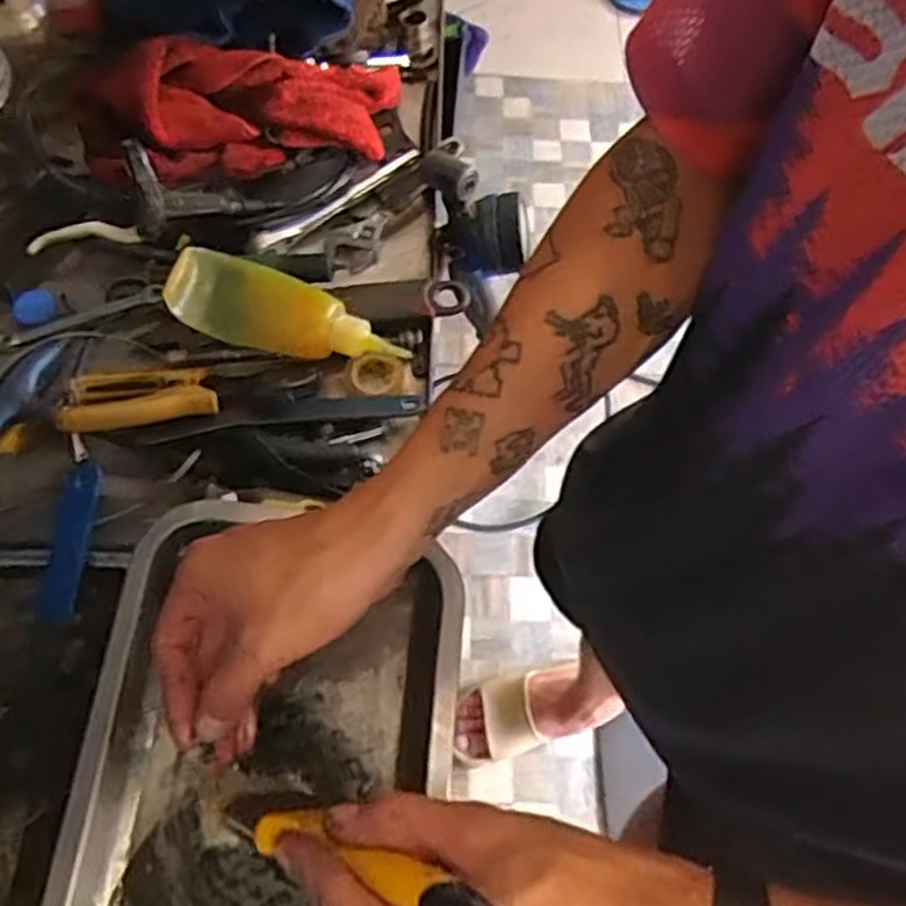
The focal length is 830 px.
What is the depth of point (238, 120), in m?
0.61
